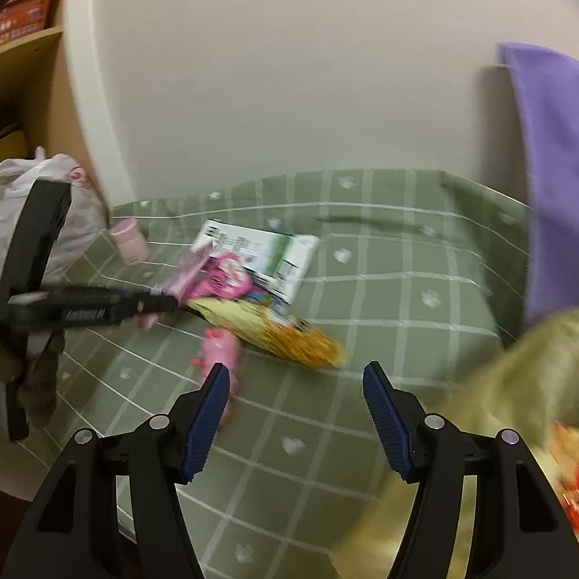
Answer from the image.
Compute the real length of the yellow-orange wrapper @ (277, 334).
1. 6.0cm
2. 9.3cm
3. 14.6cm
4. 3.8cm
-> 3. 14.6cm
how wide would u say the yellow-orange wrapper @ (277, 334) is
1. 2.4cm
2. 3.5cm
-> 2. 3.5cm
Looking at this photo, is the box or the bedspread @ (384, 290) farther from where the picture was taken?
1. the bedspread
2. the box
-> 2. the box
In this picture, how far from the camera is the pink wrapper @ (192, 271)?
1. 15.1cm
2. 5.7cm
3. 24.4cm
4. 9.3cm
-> 3. 24.4cm
